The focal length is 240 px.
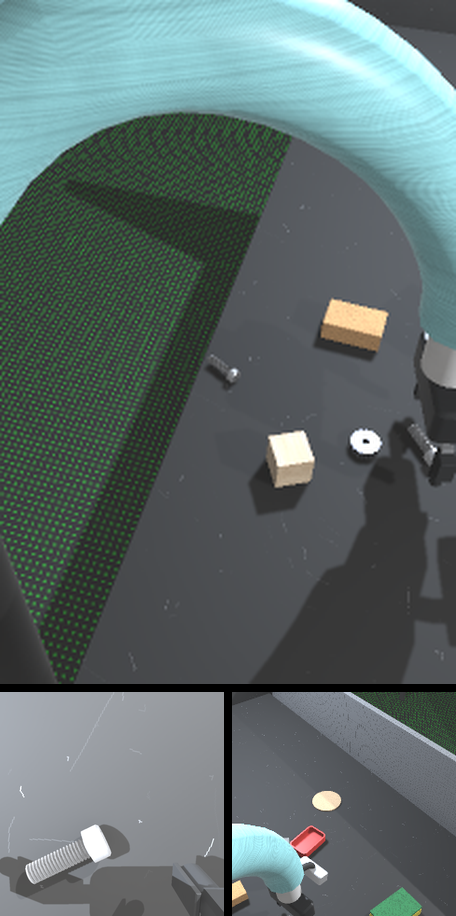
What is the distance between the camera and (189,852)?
0.150 m

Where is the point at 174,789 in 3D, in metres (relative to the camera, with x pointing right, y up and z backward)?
(0.035, 0.008, -0.142)

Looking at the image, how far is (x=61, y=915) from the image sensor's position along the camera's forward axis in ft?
0.488

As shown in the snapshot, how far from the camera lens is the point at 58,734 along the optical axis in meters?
0.127

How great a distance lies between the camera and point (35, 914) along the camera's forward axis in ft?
0.480

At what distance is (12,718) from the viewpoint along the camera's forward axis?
123 millimetres

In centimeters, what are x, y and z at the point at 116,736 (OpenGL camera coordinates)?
(0.2, 3.6, -13.2)

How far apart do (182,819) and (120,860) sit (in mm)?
43

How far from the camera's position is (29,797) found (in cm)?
13.2

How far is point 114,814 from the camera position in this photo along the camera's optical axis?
0.460ft

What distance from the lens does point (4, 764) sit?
12.7 cm

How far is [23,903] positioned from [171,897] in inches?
3.57

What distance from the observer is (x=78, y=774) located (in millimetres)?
133

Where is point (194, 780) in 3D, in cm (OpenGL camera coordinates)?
(4.6, 1.3, -14.2)
